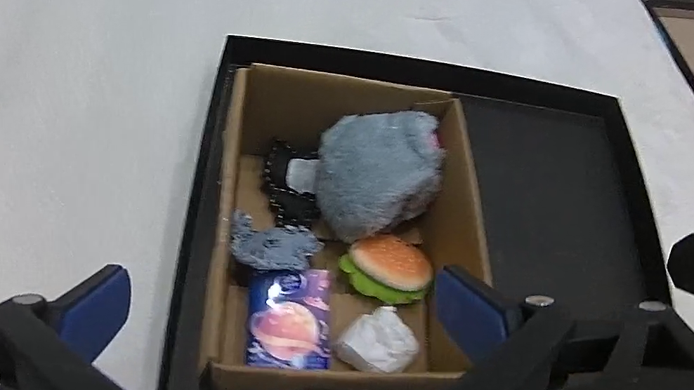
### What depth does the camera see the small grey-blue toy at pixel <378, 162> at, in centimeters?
Approximately 30.1 centimeters

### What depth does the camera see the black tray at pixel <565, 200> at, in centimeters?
Approximately 39.0 centimeters

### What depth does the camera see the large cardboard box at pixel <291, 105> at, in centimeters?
Approximately 33.6 centimeters

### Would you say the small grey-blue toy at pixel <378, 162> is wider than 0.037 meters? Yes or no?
Yes

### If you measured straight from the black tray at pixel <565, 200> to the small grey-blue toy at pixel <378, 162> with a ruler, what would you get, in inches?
Approximately 8.0 inches

